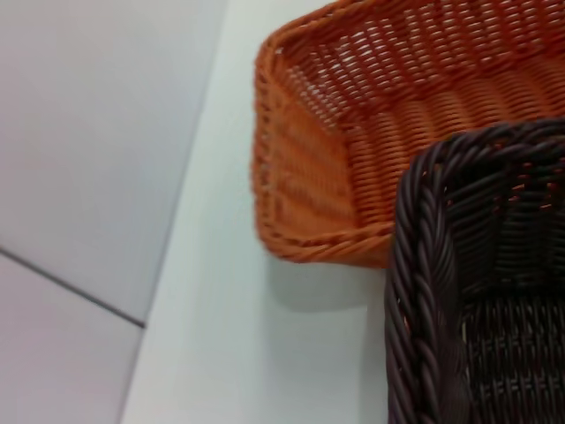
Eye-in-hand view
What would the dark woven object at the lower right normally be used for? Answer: It is normally used for holding or carrying things.
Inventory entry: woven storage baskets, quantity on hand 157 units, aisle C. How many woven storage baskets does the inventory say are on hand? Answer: 157 units
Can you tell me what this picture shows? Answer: An orange-brown woven basket and a dark brown woven basket sit close together on a white surface, with pale panels to the left.
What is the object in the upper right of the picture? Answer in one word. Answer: Basket
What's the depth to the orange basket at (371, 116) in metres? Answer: 0.474 m
